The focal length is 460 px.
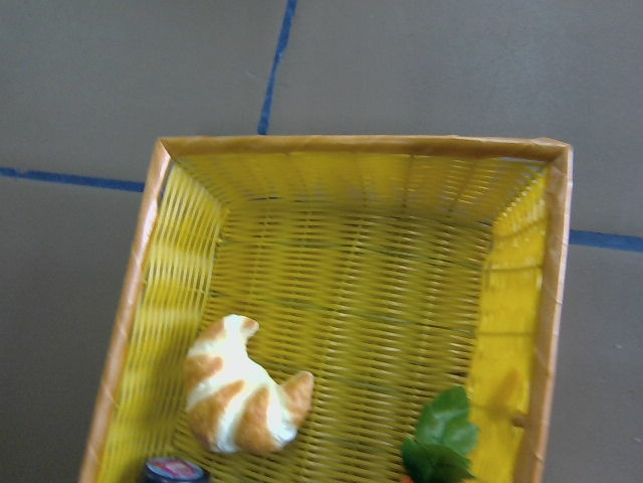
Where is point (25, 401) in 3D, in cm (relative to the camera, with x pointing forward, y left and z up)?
(42.9, 27.5, -15.0)

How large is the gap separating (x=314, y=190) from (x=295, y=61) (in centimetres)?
13.2

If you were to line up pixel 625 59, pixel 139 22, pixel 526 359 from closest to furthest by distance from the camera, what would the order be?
pixel 526 359 → pixel 625 59 → pixel 139 22

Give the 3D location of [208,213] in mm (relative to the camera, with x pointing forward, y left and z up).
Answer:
(390, 96, 22)

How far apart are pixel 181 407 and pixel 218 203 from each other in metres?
0.171

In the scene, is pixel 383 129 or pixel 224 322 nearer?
pixel 224 322

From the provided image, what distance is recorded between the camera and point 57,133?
482 millimetres

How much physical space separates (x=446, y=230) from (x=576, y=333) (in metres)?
0.110

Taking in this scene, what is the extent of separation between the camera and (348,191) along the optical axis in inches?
14.18

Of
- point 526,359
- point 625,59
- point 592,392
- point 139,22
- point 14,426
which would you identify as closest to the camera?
point 526,359

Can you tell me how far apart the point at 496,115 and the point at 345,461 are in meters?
0.281

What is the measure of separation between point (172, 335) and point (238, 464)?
0.112 m

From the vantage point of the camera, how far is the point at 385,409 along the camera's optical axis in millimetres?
331

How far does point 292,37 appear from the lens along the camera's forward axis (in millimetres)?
422

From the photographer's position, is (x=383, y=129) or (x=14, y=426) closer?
(x=383, y=129)

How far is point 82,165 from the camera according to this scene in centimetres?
46.5

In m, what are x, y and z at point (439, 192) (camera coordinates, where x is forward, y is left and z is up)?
(0.335, -0.084, 0.034)

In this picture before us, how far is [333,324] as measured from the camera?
353 mm

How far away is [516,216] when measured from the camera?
31.3cm

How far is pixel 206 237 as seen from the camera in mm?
393

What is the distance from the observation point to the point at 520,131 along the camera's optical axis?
35.0cm

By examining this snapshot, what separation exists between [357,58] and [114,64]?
0.848 ft

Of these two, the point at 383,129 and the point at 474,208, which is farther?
the point at 383,129
